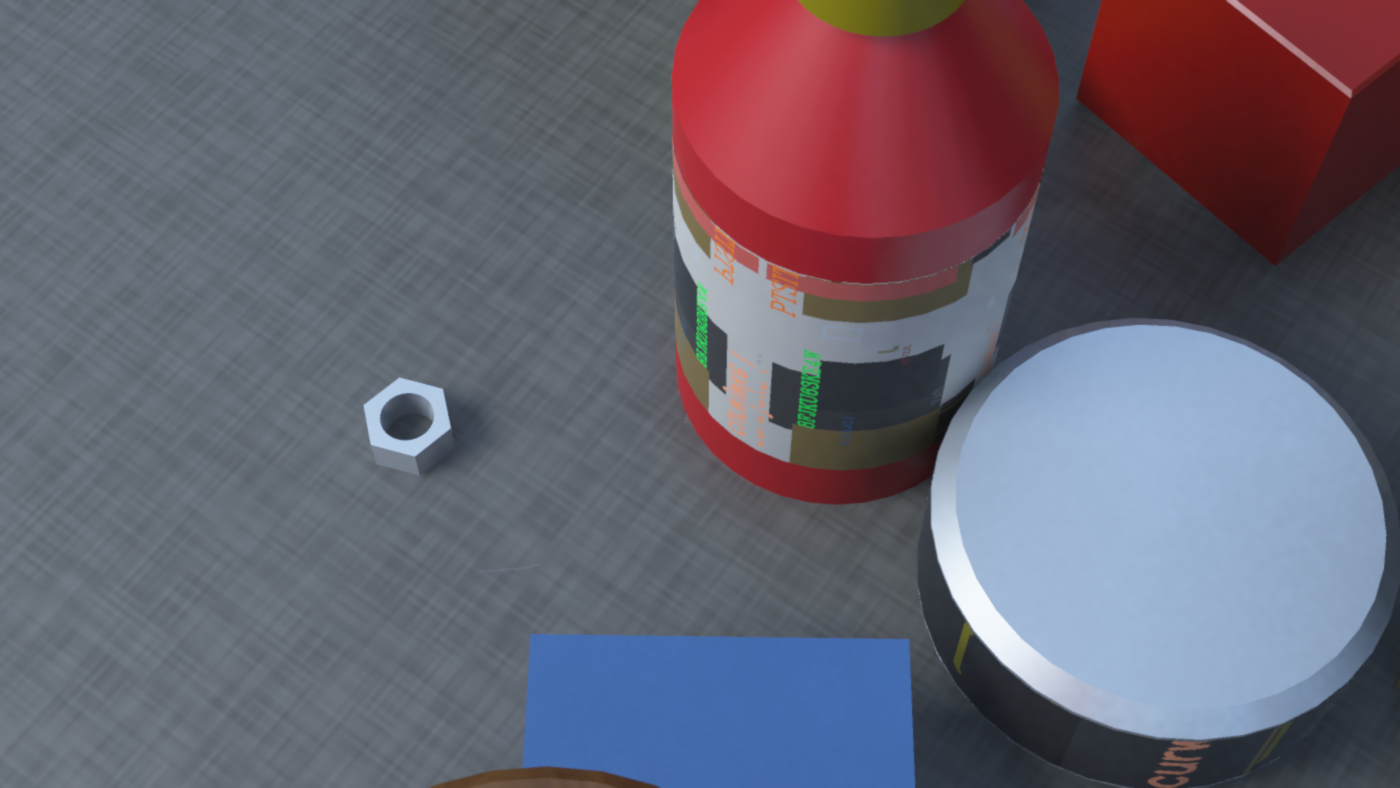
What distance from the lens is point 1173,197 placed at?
43.9 centimetres

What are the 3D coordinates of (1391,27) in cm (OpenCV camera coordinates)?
(13.3, -7.0, 38.7)

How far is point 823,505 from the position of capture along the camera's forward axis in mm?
401

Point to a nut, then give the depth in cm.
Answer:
(398,406), 40.7 cm

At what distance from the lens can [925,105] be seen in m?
0.312

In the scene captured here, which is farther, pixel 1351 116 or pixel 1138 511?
pixel 1351 116

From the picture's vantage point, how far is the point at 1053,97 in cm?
33.2

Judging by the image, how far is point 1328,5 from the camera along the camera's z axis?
0.389 metres

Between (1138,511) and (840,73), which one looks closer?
(840,73)

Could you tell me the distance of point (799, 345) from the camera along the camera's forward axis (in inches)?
13.83

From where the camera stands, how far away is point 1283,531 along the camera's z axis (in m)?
0.360

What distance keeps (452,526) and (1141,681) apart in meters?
0.138

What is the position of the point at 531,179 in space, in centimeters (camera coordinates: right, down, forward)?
(-3.7, -4.7, 44.1)

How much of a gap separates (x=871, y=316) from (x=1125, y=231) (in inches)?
4.54

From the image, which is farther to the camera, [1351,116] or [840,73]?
[1351,116]

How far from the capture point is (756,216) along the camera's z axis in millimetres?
325

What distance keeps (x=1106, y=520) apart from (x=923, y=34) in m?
0.102

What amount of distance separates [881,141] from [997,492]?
0.080m
